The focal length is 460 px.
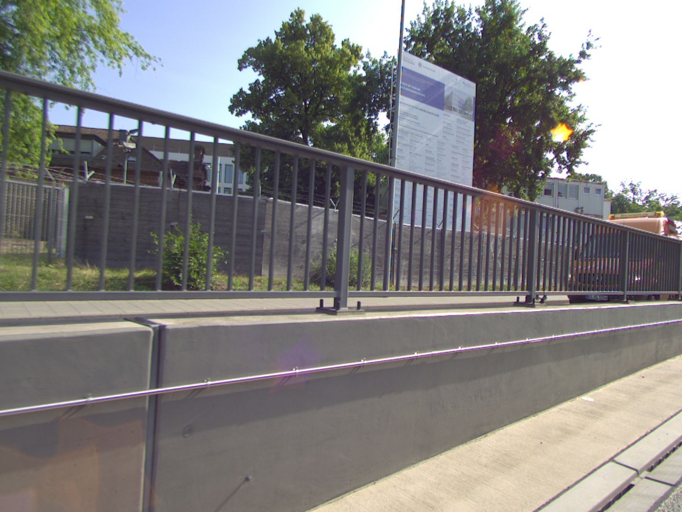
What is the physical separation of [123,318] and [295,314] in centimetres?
303

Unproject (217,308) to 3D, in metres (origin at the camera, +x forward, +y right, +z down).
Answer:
(8.04, -2.14, 0.87)

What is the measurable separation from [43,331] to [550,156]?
98.6 ft

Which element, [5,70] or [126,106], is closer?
[5,70]

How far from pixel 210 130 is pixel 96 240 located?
413 inches

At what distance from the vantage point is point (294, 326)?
22.5 ft

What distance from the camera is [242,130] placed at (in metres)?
2.51

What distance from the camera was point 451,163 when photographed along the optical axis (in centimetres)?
1981

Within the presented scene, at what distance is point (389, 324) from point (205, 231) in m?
6.50

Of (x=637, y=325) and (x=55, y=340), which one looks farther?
(x=637, y=325)

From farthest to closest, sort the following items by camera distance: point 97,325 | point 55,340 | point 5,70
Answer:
point 97,325 → point 55,340 → point 5,70

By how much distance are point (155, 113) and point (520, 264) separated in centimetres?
347

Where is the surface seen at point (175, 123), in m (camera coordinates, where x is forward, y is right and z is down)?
(2.31, -0.82, -0.64)

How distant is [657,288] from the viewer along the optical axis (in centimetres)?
686

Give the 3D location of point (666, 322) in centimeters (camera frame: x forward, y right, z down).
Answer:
(650, 474, 93)

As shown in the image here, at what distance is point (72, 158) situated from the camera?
34.4 metres

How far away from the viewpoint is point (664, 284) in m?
7.07

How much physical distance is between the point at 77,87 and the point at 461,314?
8462 mm

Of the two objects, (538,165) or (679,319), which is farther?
(538,165)

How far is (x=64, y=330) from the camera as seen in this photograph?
5.67 metres

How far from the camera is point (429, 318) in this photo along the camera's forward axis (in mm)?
8423

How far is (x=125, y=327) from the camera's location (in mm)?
6275

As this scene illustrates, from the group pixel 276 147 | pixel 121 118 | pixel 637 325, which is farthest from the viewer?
pixel 637 325
